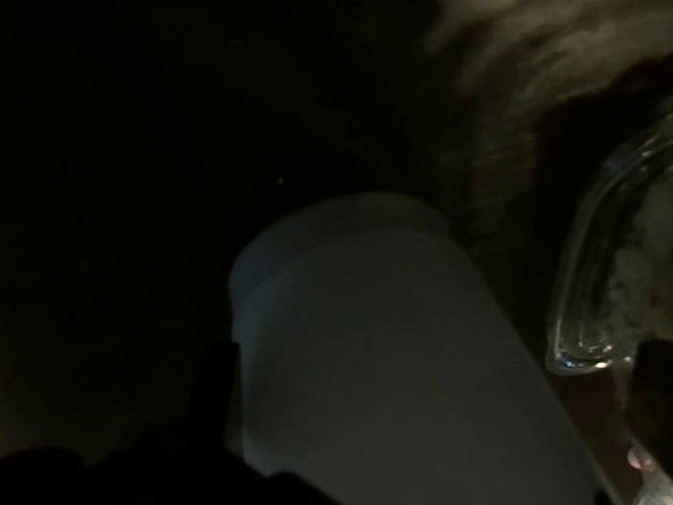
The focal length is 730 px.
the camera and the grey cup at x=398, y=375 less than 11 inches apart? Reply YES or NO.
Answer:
YES.
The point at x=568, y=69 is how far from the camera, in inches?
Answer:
The camera is 6.3 inches from the point at x=568, y=69.
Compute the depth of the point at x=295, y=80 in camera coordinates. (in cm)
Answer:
The camera is 14.2 centimeters from the point at x=295, y=80.
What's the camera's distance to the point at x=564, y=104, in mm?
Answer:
About 169 millimeters.
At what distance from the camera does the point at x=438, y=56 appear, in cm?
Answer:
Looks like 14.7 centimeters.
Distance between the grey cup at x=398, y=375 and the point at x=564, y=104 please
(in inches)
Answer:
Roughly 3.0 inches in a straight line.
